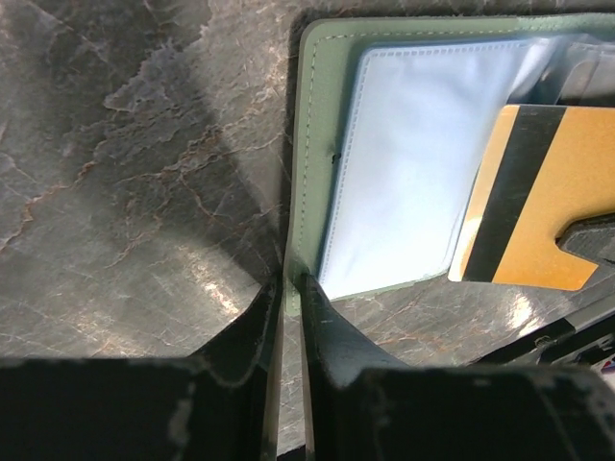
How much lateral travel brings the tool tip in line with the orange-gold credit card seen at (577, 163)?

9.2 centimeters right

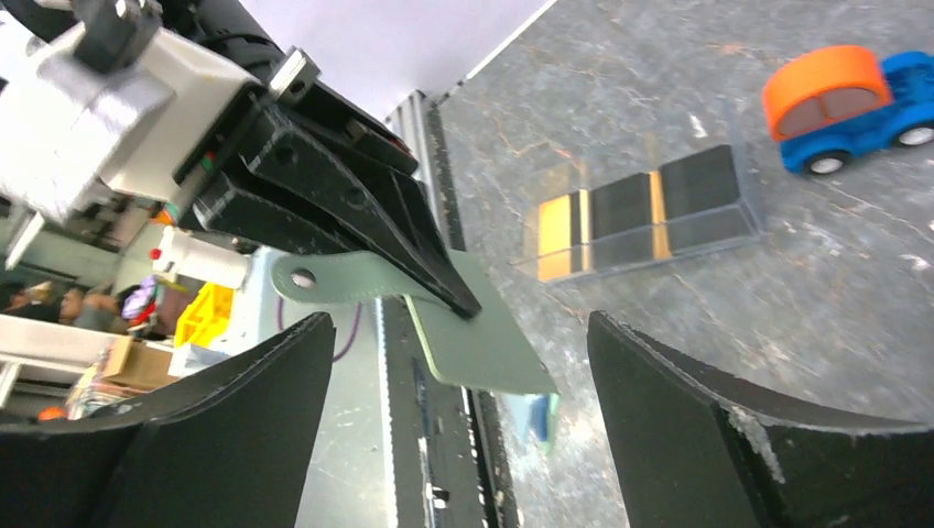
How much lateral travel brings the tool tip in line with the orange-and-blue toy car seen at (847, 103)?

24.1 centimeters right

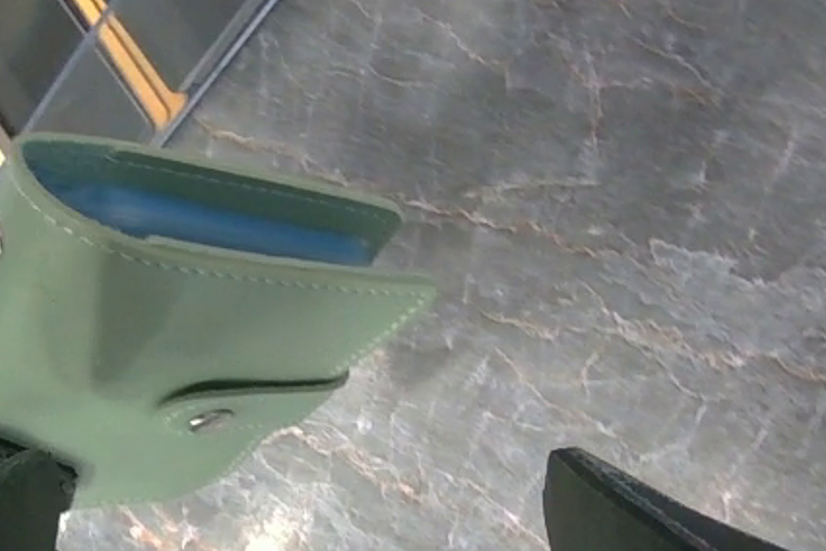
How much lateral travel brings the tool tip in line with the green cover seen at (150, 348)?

2.7 centimeters left

